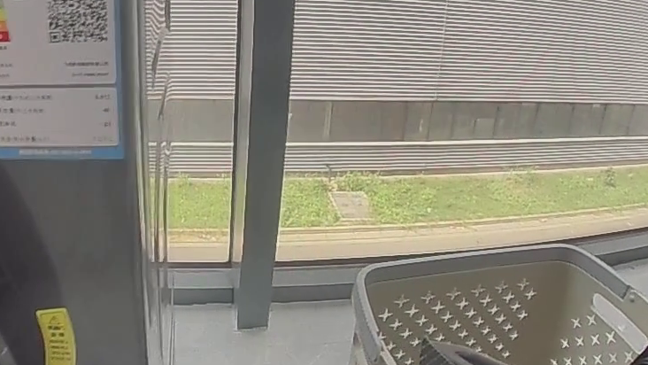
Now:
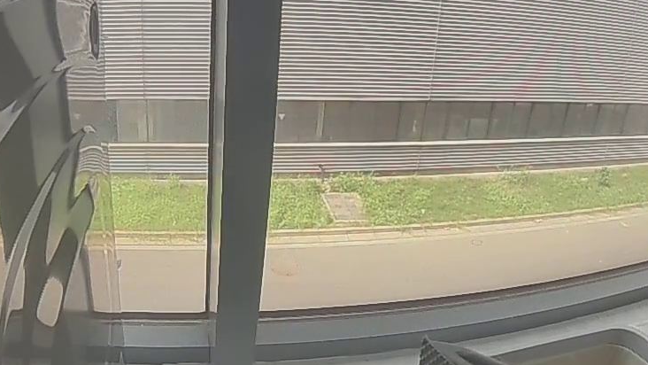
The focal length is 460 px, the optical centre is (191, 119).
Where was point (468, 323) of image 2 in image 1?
hidden
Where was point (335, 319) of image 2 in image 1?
[339, 268]
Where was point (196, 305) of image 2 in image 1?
[221, 253]
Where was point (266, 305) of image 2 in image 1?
[280, 255]
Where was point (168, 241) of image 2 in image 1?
[199, 195]
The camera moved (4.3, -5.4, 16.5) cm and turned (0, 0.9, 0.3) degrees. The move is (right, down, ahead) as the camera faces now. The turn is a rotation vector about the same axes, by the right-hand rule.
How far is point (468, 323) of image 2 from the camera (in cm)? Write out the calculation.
Same point in image 1: hidden, so can't triangulate
Depth: about 80.8 cm
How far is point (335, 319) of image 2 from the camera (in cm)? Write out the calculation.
Same point in image 1: (339, 268)
Lens distortion: too large to triangulate
Depth: about 85.1 cm
